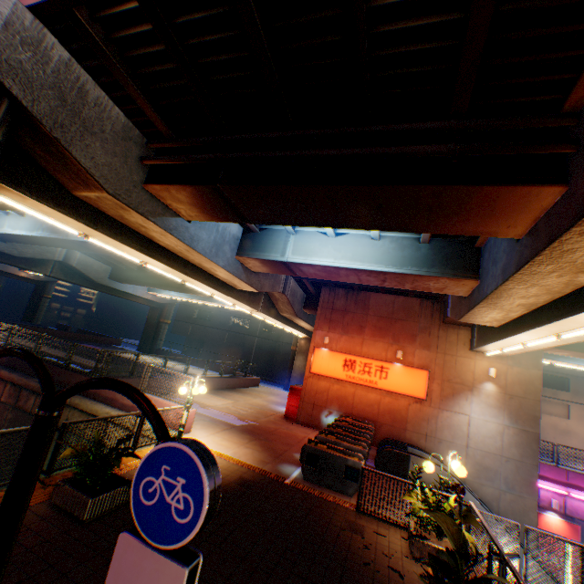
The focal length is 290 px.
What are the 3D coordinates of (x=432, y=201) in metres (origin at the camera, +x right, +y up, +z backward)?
(3.01, 1.94, -6.23)

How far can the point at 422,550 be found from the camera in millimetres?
6652

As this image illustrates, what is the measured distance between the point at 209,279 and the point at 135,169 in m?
6.64

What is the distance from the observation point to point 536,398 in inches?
579

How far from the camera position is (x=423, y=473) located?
11688mm

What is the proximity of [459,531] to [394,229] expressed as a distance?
6.27 metres

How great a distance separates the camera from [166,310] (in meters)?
40.5

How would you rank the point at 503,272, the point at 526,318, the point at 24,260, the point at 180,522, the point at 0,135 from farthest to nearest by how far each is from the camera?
1. the point at 24,260
2. the point at 526,318
3. the point at 503,272
4. the point at 0,135
5. the point at 180,522

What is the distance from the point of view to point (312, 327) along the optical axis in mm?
27438

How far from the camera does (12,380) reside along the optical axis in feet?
48.2

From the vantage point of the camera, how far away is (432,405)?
16000mm

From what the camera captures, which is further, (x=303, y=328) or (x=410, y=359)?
(x=303, y=328)

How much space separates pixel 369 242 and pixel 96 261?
29311mm

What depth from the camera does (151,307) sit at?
40.9m

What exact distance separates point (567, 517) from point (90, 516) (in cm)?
2344

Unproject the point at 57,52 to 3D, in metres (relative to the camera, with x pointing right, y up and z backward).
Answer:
(-4.84, 4.96, -6.04)

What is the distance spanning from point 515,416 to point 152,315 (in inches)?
1577

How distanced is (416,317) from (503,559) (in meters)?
13.2

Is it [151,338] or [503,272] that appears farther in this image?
[151,338]

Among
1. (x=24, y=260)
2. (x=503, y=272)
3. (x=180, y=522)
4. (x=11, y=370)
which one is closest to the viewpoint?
(x=180, y=522)

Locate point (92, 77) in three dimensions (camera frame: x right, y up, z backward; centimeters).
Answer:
(-495, 534, -725)

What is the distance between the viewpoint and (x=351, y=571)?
5840 mm
